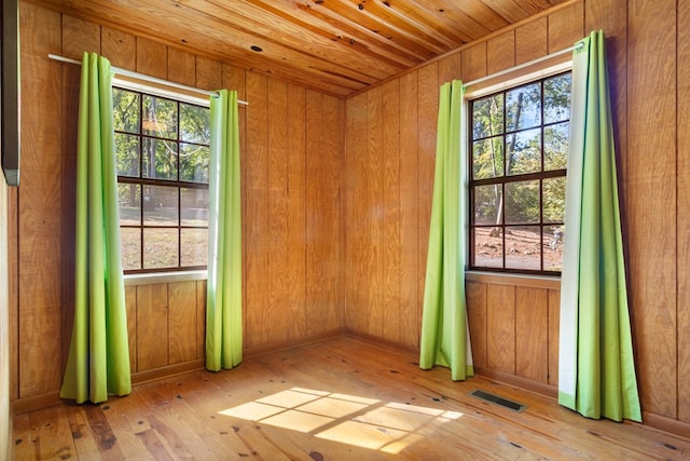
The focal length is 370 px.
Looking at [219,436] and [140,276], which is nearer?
[219,436]

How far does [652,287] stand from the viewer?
2152 millimetres

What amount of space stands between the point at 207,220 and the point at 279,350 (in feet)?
4.57

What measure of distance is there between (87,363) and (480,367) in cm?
281

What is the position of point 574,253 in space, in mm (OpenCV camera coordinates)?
(1429, 141, 2338)

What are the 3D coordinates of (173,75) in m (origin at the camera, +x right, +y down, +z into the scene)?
(-1.37, -1.23, 2.98)

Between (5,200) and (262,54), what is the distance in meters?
2.08

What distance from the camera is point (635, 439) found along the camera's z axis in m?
2.02

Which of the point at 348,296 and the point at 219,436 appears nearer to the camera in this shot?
the point at 219,436

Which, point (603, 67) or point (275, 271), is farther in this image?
point (275, 271)

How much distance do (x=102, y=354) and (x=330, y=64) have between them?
2.86 metres

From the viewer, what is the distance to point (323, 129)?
156 inches

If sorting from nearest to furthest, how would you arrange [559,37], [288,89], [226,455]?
[226,455] → [559,37] → [288,89]

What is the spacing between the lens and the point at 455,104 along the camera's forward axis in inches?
116

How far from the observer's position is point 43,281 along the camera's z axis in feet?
8.01

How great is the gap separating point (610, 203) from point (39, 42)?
3703 mm

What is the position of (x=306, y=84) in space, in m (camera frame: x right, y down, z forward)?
(-0.38, -1.45, 3.74)

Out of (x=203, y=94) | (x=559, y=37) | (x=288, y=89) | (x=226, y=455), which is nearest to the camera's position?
(x=226, y=455)

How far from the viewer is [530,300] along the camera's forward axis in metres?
2.68

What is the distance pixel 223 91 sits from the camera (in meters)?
3.11

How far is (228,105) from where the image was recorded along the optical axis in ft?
10.3

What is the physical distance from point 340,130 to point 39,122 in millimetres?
2575

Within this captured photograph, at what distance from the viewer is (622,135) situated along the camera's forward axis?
2266 millimetres
